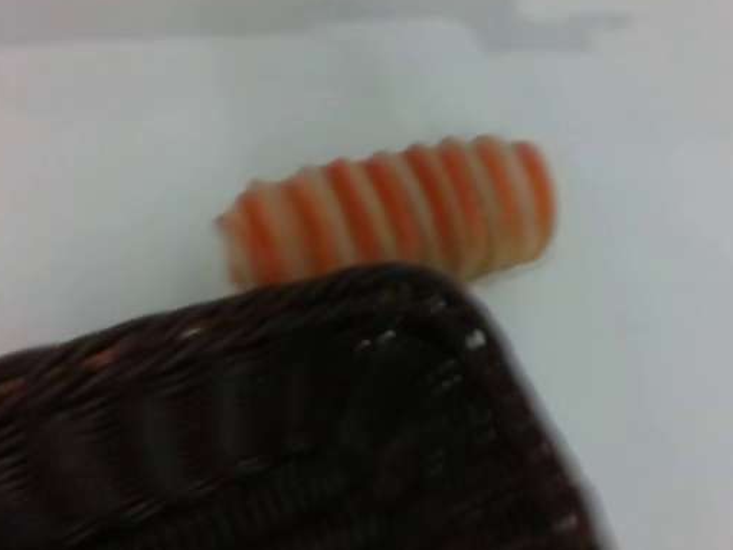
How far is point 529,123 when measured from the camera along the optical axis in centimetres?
43.5

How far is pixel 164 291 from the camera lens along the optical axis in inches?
13.95

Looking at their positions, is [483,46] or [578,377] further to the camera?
[483,46]

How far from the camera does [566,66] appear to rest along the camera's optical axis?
457 millimetres

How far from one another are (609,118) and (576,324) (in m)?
0.122

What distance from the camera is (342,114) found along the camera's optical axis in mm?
412

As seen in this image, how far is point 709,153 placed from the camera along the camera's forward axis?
1.490 feet

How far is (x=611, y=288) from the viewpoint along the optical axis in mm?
404

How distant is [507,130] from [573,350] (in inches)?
4.61

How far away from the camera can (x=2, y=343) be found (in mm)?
332

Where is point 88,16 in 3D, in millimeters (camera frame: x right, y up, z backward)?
(-125, 117, -404)

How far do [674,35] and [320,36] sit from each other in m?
0.203

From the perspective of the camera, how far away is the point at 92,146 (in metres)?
0.376

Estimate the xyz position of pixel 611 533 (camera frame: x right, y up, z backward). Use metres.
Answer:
(0.099, -0.105, -0.351)

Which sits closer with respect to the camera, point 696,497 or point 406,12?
point 696,497

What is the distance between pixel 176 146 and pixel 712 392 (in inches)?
10.38
